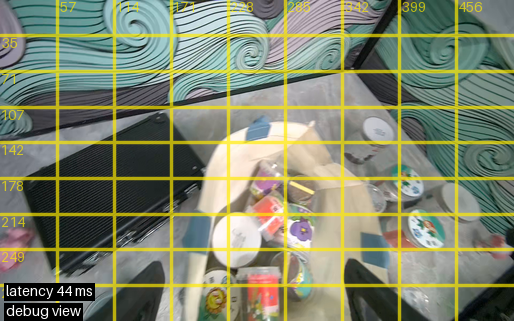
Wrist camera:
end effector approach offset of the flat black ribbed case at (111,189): 0.232 metres
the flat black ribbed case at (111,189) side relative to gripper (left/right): left
